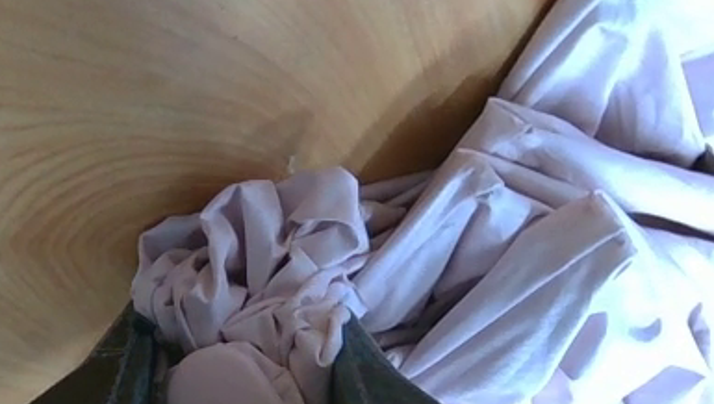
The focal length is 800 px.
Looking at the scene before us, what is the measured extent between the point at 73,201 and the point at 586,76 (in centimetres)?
11.3

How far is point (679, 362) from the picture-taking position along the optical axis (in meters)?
0.18

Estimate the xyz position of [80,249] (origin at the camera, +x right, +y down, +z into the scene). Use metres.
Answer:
(-0.045, 0.008, 0.125)

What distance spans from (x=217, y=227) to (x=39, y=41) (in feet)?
0.14

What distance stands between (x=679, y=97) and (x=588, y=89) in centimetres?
2.2

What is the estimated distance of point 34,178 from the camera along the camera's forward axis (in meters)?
0.11

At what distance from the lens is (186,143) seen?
12.3 centimetres

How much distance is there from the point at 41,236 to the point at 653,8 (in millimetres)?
131

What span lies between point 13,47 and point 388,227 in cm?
8.9

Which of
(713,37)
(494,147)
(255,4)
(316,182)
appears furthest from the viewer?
(713,37)

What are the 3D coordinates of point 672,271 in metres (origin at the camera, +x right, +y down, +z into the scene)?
(0.066, 0.015, 0.179)

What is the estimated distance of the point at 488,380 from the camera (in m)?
0.15

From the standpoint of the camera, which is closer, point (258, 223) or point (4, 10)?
point (4, 10)

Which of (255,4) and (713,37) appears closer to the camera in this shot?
(255,4)

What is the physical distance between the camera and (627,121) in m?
0.19

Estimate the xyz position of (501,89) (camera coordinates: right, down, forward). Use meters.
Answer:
(0.030, -0.024, 0.177)

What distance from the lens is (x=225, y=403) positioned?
0.11 metres

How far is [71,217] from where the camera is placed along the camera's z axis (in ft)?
0.39

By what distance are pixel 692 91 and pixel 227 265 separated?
0.405 ft

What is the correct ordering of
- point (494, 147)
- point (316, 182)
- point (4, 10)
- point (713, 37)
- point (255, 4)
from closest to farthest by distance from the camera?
1. point (4, 10)
2. point (255, 4)
3. point (316, 182)
4. point (494, 147)
5. point (713, 37)

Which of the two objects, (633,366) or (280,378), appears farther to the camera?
(633,366)

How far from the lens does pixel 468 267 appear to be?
0.16 metres

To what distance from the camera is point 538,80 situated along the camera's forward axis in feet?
0.57
